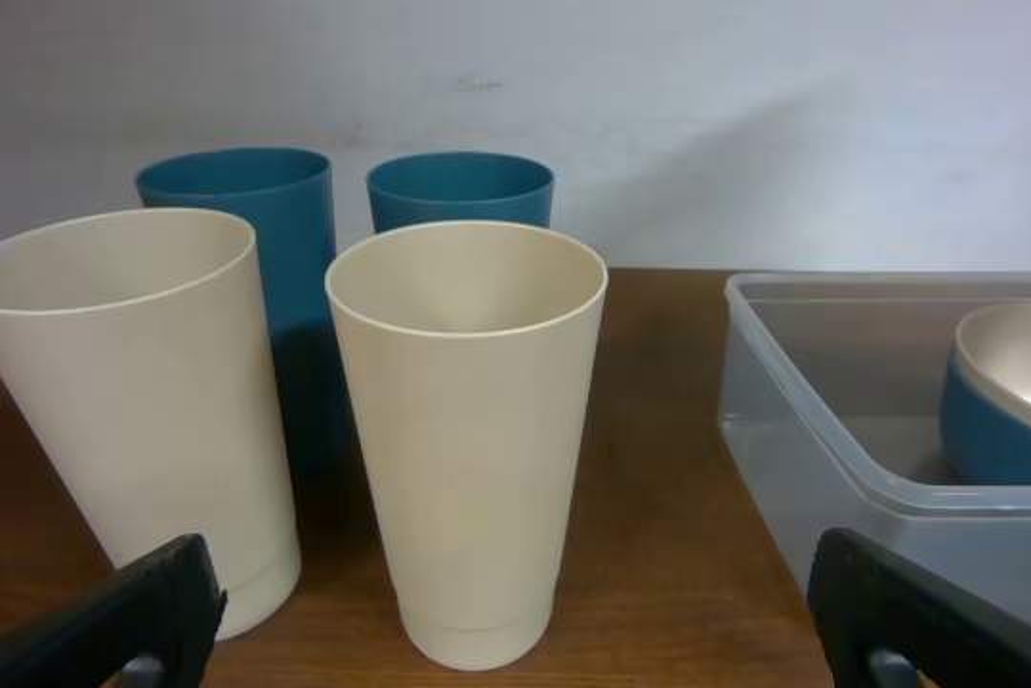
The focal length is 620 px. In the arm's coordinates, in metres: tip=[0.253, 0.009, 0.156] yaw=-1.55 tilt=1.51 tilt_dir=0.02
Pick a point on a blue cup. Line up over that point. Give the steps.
Blue cup: at (462, 184)
Going straight down, the gripper lands: below the picture
Gap right in the picture ≈ -0.031 m
Gap up in the picture ≈ 0.266 m
Picture right, in the arm's axes = (cos(yaw), sin(yaw)) = (cos(-1.55), sin(-1.55)) = (0.021, -1.000)
Picture up, in the arm's axes = (-sin(yaw), cos(yaw)) = (1.000, 0.021)
Move = gap right * picture right + gap up * picture up = -0.031 * (0.021, -1.000) + 0.266 * (1.000, 0.021) = (0.265, 0.037) m
New position = tip + move = (0.253, 0.009) + (0.265, 0.037) = (0.518, 0.046) m
Distance to move = sqrt(0.265^2 + 0.037^2) = 0.268 m
Lined up to begin with (within 0.02 m)? 0.268 >= 0.02, so no
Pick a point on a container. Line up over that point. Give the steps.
Container: at (839, 337)
Going straight down, the gripper lands: below the picture
Gap right in the picture ≈ 0.201 m
Gap up in the picture ≈ 0.274 m
Picture right, in the arm's axes = (cos(yaw), sin(yaw)) = (cos(-1.55), sin(-1.55)) = (0.021, -1.000)
Picture up, in the arm's axes = (-sin(yaw), cos(yaw)) = (1.000, 0.021)
Move = gap right * picture right + gap up * picture up = 0.201 * (0.021, -1.000) + 0.274 * (1.000, 0.021) = (0.278, -0.195) m
New position = tip + move = (0.253, 0.009) + (0.278, -0.195) = (0.531, -0.186) m
Distance to move = sqrt(0.278^2 + (-0.195)^2) = 0.340 m
Lined up to begin with (within 0.02 m)? 0.340 >= 0.02, so no
